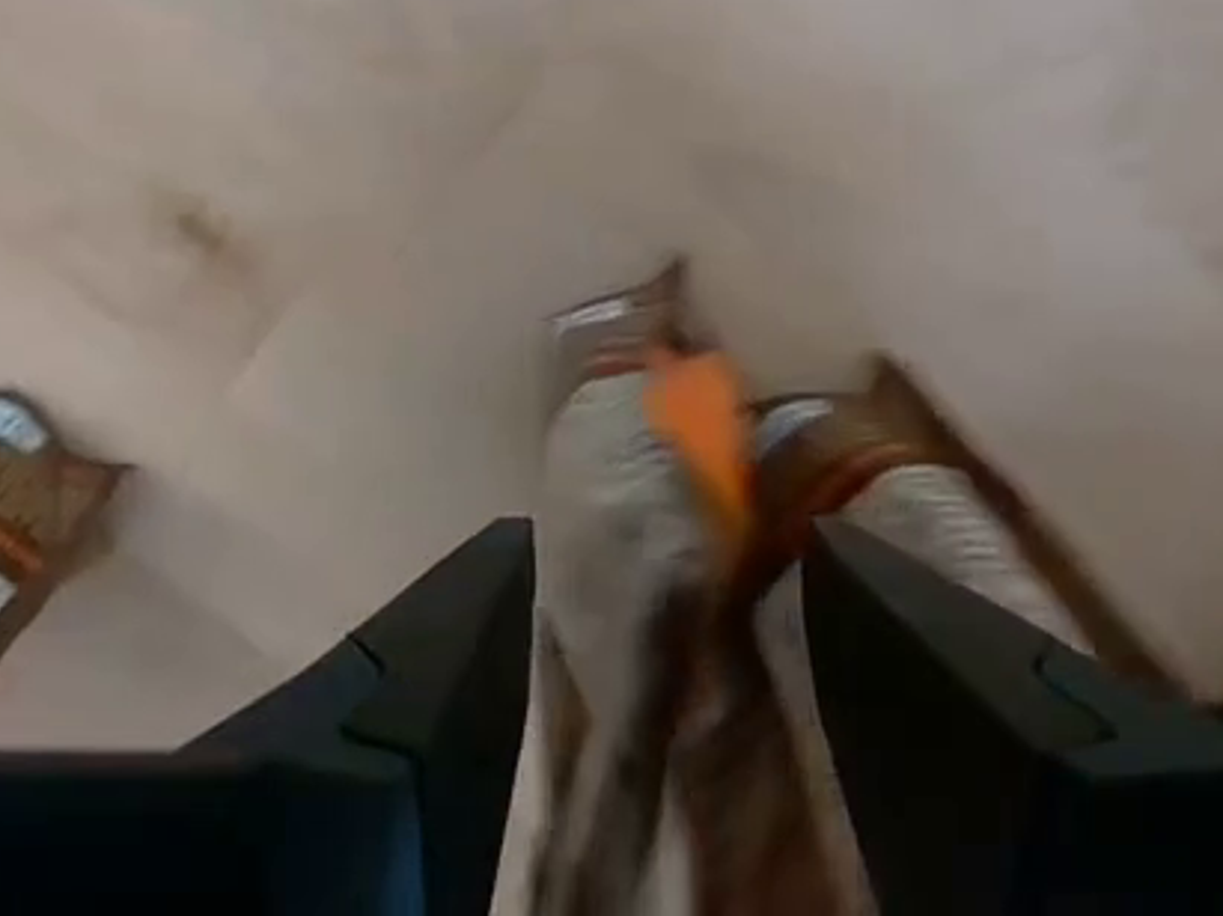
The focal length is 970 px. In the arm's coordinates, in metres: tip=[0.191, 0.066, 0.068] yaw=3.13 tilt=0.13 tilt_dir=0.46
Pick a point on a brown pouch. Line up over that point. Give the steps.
Brown pouch: pixel (644, 515)
Where the gripper would land: (672, 494)
Gap right in the picture ≈ -0.004 m
Gap up in the picture ≈ -0.002 m
Picture right, in the arm's axes = (cos(yaw), sin(yaw)) = (cos(3.13), sin(3.13)) = (-1.000, 0.012)
Picture up, in the arm's axes = (-sin(yaw), cos(yaw)) = (-0.012, -1.000)
Move = gap right × picture right + gap up × picture up = -0.004 × (-1.000, 0.012) + (-0.002) × (-0.012, -1.000) = (0.004, 0.002) m
Target = tip + move = (0.191, 0.066) + (0.004, 0.002) = (0.195, 0.068) m
Distance to move = √(0.004² + 0.002²) = 0.004 m
Already lined up (within 0.02 m)? 0.004 < 0.02, so yes
